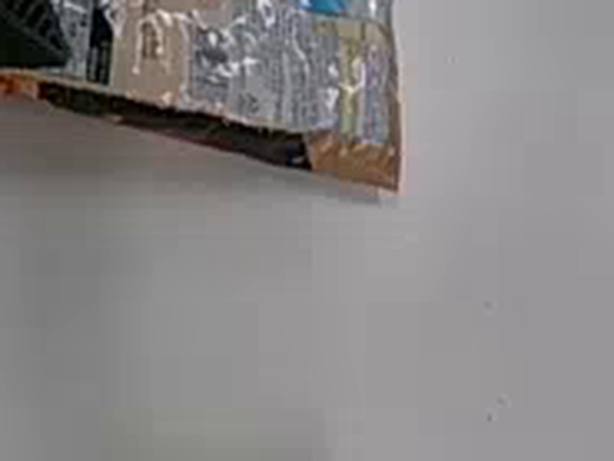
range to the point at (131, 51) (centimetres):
28.3
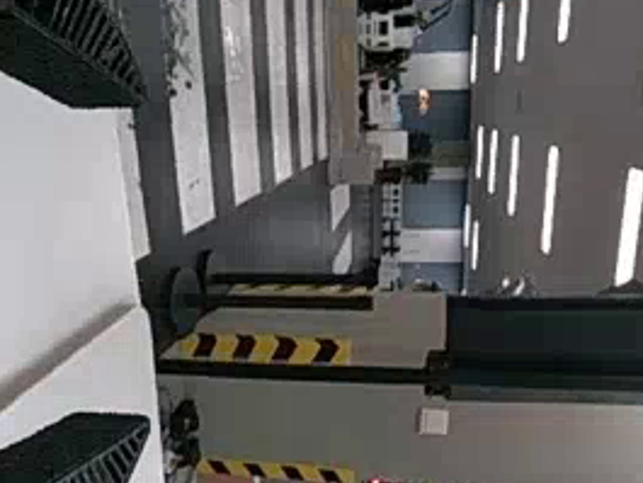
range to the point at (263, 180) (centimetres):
375.2
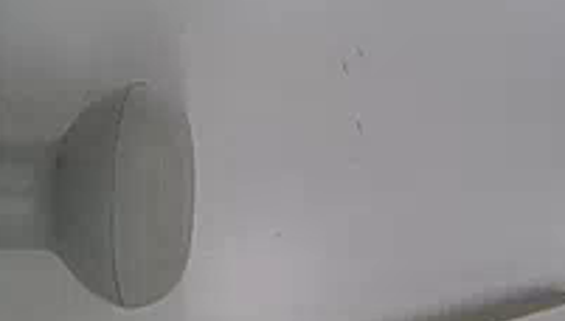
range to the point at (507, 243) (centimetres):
38.8
